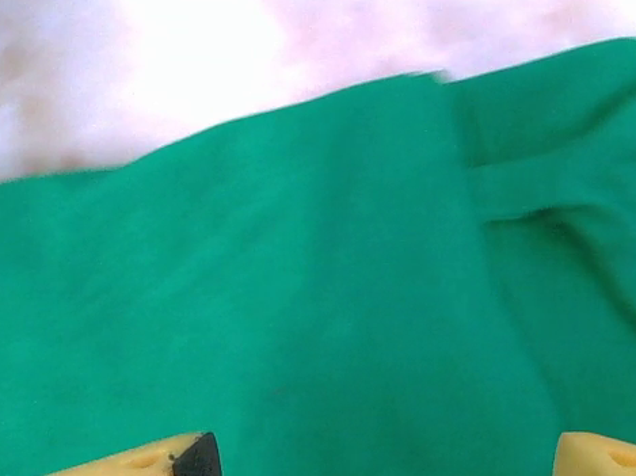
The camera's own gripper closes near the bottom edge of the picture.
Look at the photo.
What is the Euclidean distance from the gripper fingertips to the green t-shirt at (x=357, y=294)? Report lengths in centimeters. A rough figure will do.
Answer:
8cm
